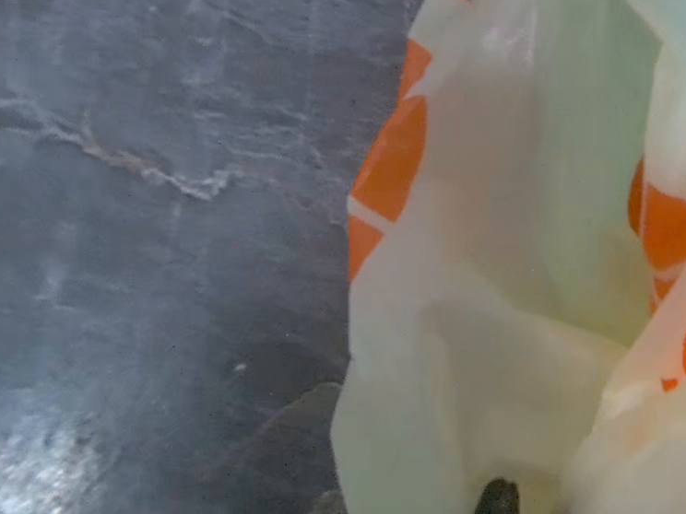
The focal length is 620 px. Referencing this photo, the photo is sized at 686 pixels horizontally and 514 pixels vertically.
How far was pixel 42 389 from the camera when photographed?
11.9 cm

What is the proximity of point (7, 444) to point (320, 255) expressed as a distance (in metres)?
0.05

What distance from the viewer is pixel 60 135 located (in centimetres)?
11.5

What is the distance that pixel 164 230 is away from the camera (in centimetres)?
11.7

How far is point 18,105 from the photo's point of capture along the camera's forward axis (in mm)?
114

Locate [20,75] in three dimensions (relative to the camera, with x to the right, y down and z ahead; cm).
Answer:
(-4.6, -2.7, 11.4)

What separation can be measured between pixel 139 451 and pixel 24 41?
0.207 feet

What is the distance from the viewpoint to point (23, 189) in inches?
4.54

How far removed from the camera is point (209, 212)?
0.384 feet

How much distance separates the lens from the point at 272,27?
114mm

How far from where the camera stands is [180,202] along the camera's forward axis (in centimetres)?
11.7

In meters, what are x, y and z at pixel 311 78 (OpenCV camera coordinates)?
(-0.005, -0.030, 0.115)

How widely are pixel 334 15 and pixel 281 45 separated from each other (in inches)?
0.41

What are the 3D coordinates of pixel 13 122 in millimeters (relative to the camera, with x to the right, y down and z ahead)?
(-47, -20, 114)

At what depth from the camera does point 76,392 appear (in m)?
0.12

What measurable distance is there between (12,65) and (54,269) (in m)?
0.03

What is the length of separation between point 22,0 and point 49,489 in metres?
0.07
